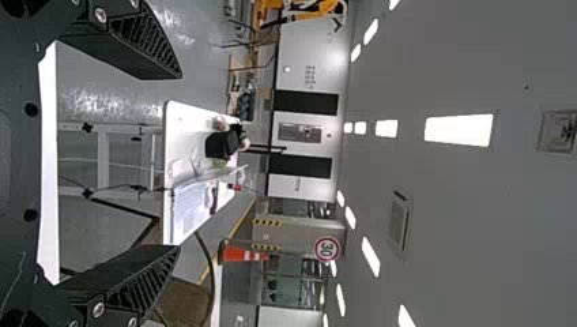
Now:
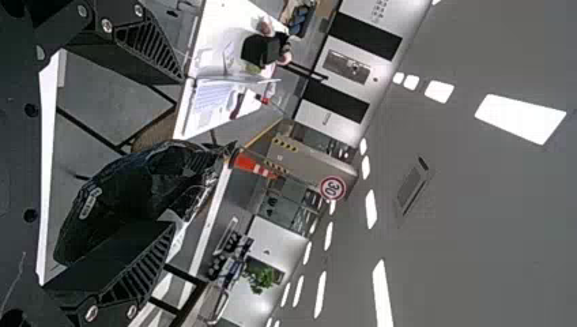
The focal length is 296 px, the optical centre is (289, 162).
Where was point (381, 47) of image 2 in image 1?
[323, 106]
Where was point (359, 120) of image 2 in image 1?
[328, 176]
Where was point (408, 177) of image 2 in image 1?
[393, 213]
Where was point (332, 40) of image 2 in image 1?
[278, 114]
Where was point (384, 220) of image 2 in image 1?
[387, 261]
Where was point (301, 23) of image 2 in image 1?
[247, 109]
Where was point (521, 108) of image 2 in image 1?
[458, 121]
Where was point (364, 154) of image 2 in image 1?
[344, 206]
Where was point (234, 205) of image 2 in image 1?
[235, 302]
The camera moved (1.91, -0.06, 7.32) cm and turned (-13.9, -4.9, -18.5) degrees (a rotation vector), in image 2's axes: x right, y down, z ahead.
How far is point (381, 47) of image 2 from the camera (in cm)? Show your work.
Same point in image 1: (323, 106)
Lens distortion: small
Without the rotation = (323, 106) rotated by (13.9, 4.9, 18.5) degrees = (382, 46)
Parallax in x = 382 - 381 = 1 px, too small to triangulate
Depth by eye ≈ 873.7 cm
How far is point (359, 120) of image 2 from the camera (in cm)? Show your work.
Same point in image 1: (328, 176)
Lens distortion: small
Without the rotation = (328, 176) rotated by (13.9, 4.9, 18.5) degrees = (360, 121)
Parallax in x = 360 - 359 = 1 px, too small to triangulate
Depth by eye ≈ 936.1 cm
